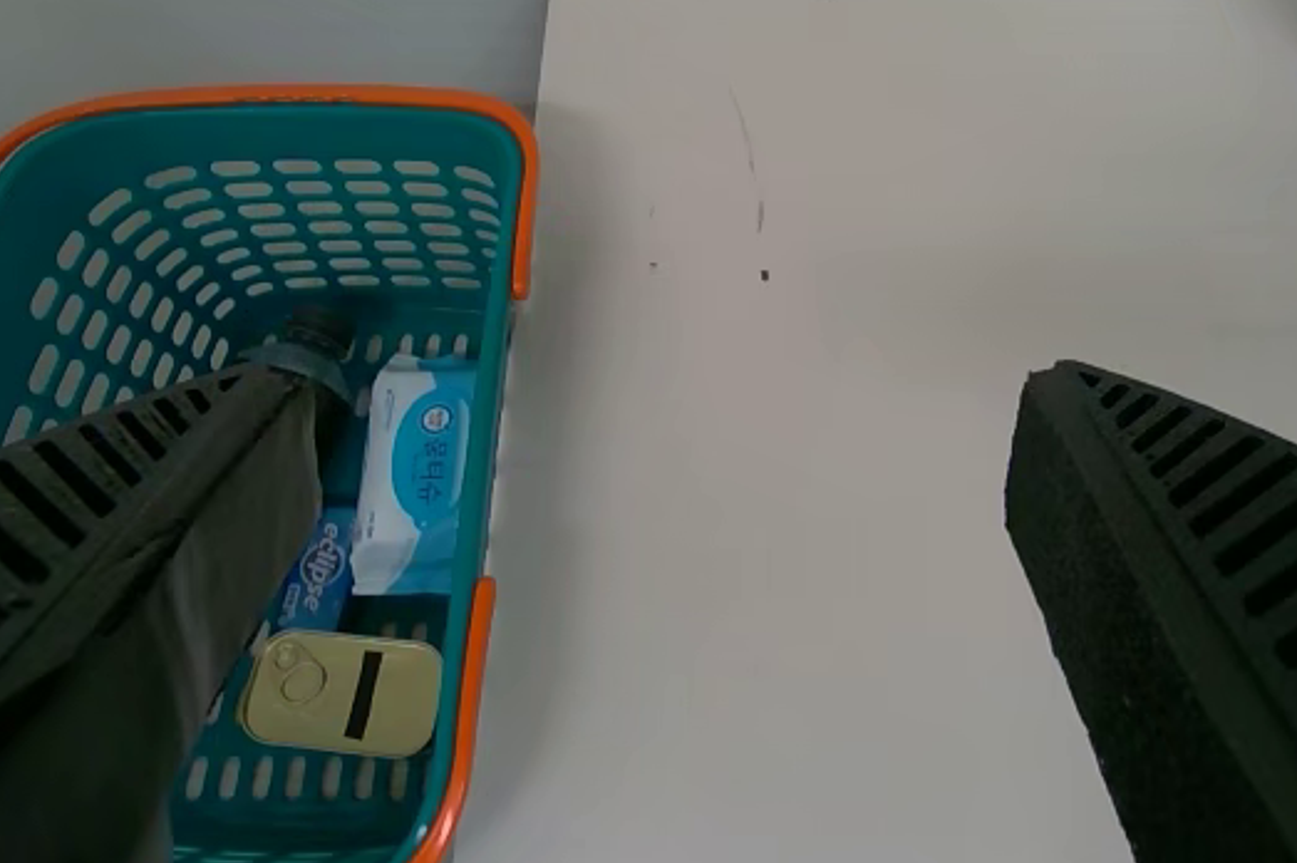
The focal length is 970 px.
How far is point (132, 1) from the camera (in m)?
0.625
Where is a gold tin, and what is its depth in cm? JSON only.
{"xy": [340, 690], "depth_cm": 49.3}
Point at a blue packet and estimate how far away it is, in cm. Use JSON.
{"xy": [318, 576], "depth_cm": 54.3}
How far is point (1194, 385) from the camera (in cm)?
47.7
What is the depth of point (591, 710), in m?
0.410
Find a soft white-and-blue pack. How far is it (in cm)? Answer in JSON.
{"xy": [412, 469], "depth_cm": 54.4}
